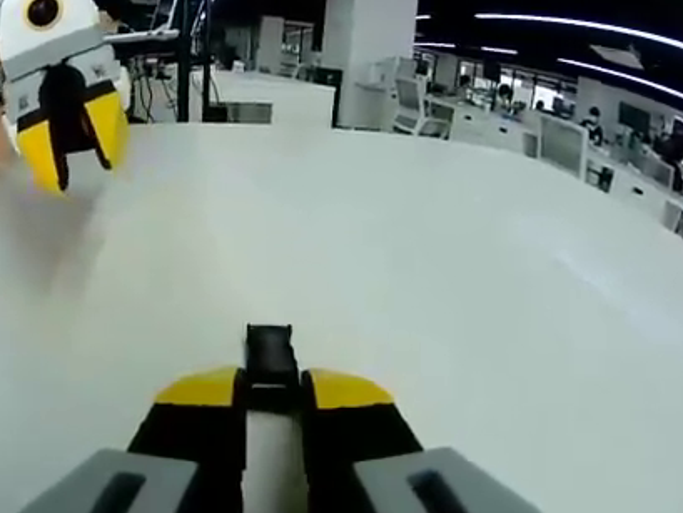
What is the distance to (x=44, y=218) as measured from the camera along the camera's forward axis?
0.199 m

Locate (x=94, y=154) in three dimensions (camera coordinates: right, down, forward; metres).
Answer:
(-0.302, -0.122, 0.343)

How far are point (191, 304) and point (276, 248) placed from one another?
8.0 centimetres

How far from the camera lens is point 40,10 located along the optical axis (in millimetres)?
114

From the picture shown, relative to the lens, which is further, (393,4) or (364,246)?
(393,4)

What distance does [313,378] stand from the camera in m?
0.111

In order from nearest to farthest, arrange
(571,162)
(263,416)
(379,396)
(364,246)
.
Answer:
(379,396) → (263,416) → (364,246) → (571,162)

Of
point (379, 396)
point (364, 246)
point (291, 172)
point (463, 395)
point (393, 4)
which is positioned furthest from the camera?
point (393, 4)

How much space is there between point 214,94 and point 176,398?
2.061 m

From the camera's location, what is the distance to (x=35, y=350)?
0.108m

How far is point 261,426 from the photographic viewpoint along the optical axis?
0.117 m

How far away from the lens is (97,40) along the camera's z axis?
0.496 ft

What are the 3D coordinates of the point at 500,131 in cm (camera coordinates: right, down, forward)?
(131.7, -95.1, 251.4)

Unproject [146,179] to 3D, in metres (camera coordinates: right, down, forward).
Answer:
(-0.188, -0.073, 0.298)

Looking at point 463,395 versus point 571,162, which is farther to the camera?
point 571,162

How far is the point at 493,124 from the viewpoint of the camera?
2.562 meters

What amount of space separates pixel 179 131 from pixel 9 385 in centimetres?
50.7

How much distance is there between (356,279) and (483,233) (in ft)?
0.541

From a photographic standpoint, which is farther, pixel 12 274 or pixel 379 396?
pixel 12 274

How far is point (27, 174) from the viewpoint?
0.259 meters

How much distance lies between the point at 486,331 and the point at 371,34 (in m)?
5.150

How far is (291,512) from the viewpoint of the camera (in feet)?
0.292

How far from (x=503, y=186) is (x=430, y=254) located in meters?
0.319
